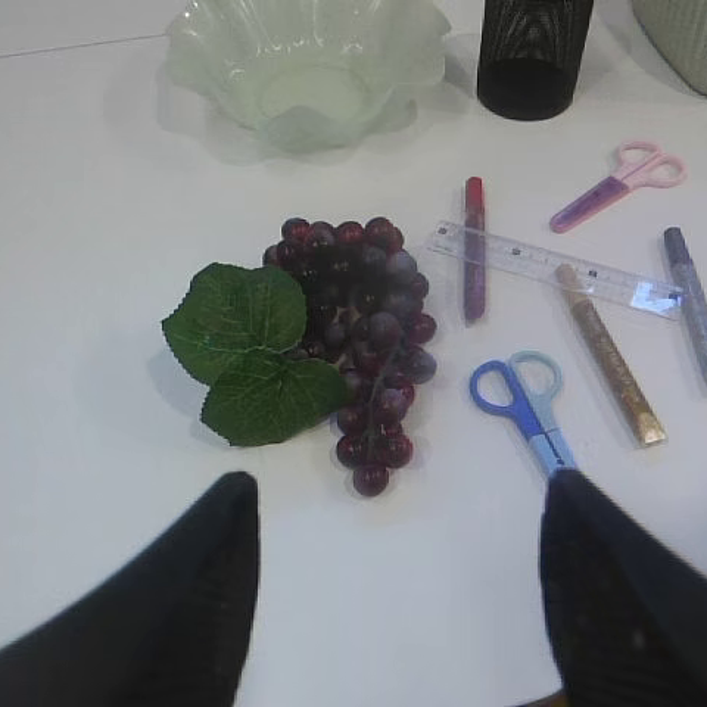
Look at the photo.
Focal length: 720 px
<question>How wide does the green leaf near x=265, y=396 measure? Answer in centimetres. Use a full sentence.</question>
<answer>For the green leaf near x=265, y=396, the width is 6.8 cm.</answer>
